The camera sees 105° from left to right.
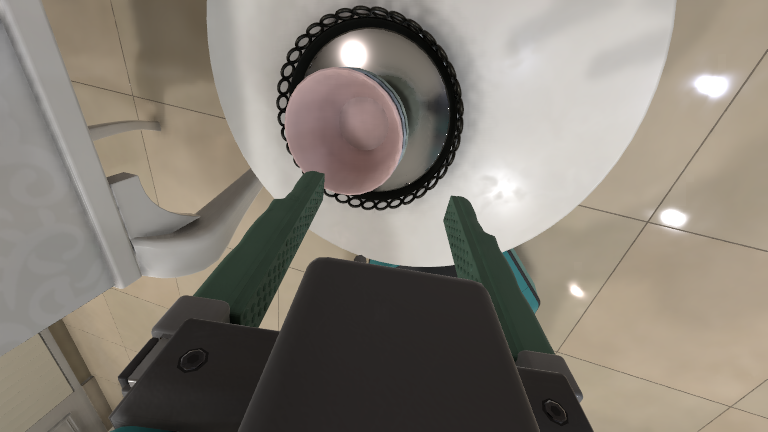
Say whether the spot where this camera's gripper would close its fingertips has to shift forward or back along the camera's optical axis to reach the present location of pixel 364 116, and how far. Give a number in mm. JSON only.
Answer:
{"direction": "forward", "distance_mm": 143}

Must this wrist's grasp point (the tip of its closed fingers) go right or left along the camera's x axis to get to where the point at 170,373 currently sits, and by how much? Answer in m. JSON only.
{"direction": "left", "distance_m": 0.037}

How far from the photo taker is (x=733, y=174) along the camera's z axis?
2.107 feet

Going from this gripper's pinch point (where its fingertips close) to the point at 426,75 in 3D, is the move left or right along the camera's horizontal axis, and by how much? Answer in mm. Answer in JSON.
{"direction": "right", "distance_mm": 43}

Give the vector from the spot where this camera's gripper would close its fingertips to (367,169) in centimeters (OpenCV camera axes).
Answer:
(-1.8, -3.8, 14.5)

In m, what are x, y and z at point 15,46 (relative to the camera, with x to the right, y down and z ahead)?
(-0.315, -0.145, 0.255)

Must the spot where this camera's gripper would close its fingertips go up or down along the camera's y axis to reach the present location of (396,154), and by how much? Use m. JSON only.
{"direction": "up", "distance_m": 0.044}

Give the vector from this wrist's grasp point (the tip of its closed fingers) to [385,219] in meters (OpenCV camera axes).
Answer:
(0.001, 0.015, 0.231)

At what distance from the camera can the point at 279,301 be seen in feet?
3.97

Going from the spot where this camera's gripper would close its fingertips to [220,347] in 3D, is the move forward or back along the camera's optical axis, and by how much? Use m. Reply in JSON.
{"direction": "back", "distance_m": 0.112}

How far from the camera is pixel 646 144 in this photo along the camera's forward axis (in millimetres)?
658

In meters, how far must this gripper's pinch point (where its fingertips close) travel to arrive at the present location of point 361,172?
0.15

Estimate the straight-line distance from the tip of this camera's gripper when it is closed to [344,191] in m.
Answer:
0.12

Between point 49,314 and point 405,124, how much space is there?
426mm

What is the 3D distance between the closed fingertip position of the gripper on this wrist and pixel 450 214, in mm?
37

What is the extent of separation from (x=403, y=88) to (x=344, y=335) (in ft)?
1.05

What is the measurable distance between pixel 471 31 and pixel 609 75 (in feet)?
0.43

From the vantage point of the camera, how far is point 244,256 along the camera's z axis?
0.09 metres

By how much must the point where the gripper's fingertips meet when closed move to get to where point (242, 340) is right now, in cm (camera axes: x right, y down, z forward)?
(-2.9, 3.5, -11.0)

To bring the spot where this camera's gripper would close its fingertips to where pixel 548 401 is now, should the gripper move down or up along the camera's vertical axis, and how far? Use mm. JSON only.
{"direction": "down", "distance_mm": 46}
